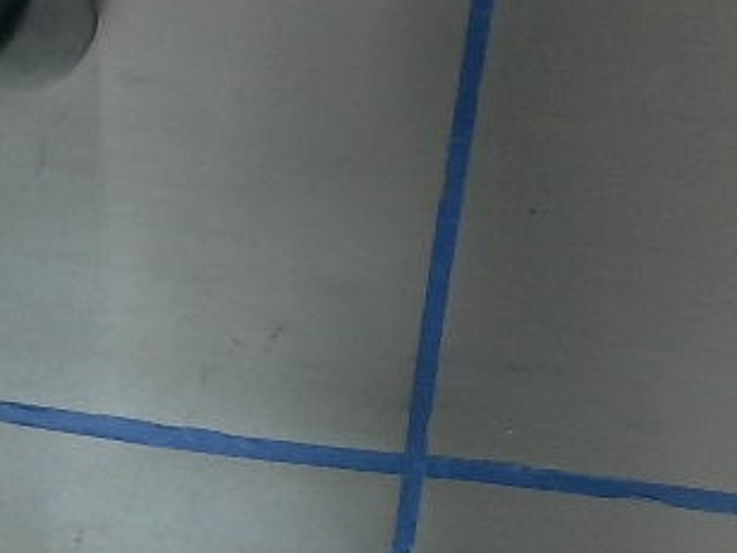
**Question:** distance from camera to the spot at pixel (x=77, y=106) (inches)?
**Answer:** About 18.6 in

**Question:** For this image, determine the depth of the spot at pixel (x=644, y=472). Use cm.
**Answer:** About 51.9 cm

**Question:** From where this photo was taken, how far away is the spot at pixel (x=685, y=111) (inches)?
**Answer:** About 19.7 in

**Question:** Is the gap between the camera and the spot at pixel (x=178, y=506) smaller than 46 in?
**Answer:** Yes

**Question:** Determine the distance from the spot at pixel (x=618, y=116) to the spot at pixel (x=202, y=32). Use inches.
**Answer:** About 7.3 in

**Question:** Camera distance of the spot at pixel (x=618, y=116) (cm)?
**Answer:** About 49.8 cm

